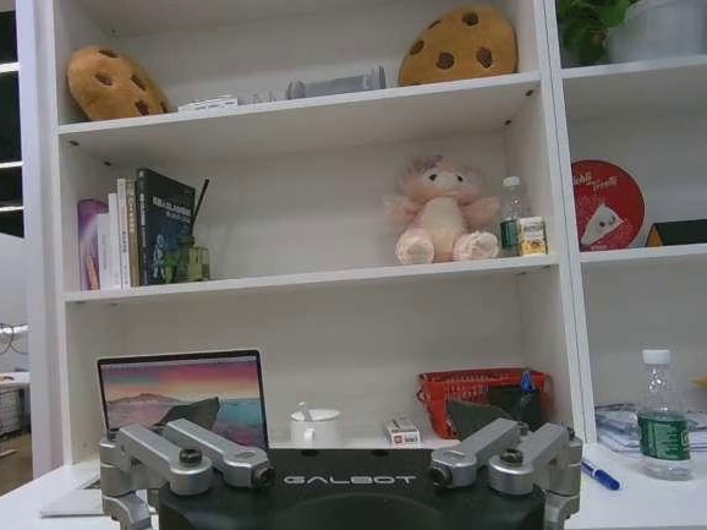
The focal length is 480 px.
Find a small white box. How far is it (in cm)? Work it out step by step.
Location: (401, 431)
Edge pixels: (384, 432), (418, 432)
Size in pixels = 418 − 384 = 34 px
Actual size ≈ 6.8 cm
Distance = focal length × actual size / size in pixels = 480 × 6.8 / 34 = 96.0 cm
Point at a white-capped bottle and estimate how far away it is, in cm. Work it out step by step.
Location: (664, 446)
Edge pixels: (654, 350), (668, 478)
Size in pixels = √((668 − 654)² + (478 − 350)²) = 129 px
Actual size ≈ 17.5 cm
Distance = focal length × actual size / size in pixels = 480 × 17.5 / 129 = 65.1 cm
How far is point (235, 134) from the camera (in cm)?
103.2
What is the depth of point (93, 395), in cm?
104.5
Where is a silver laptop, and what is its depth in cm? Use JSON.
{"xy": [197, 380], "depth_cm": 84.7}
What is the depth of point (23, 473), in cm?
362.1
